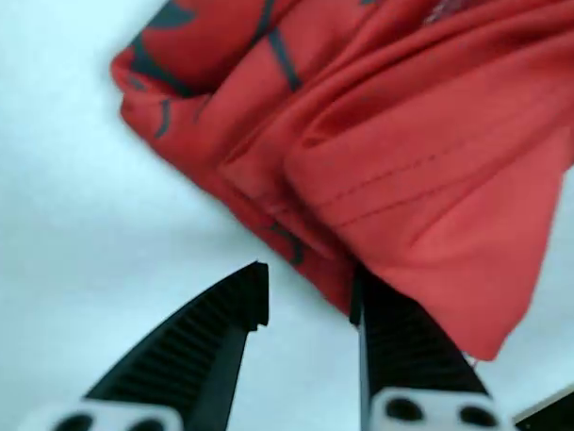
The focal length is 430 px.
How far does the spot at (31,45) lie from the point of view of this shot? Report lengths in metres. 0.113
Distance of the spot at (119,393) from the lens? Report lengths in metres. 0.079
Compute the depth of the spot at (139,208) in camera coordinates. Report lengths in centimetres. 14.7
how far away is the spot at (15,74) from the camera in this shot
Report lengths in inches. 4.6
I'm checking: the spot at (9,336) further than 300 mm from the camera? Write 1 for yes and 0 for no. 0
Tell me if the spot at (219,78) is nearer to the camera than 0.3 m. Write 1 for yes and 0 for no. 1
